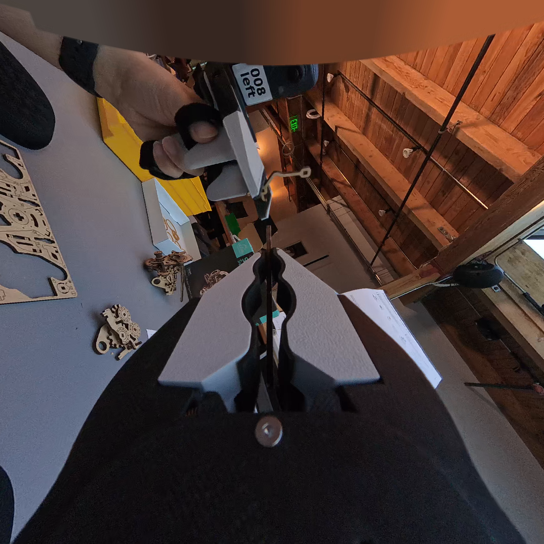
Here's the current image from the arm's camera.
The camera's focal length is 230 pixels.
does the surface at (501, 484) sit closer to the lens than the surface at (260, 223) does
Return a boolean.
false
From the camera, how far is the surface at (386, 295)? [centimetres] Tell me briefly.
Its depth is about 73 centimeters.
Camera-to-surface at (88, 407) range? [centimetres] Tell me briefly.
Maybe 19 centimeters.
what is distance of the surface at (334, 100) to the camera
[centimetres] Tell me briefly.
The camera is 441 centimeters from the surface at (334, 100).
the surface at (388, 90) further than 100 centimeters from cam
Return a boolean.
true
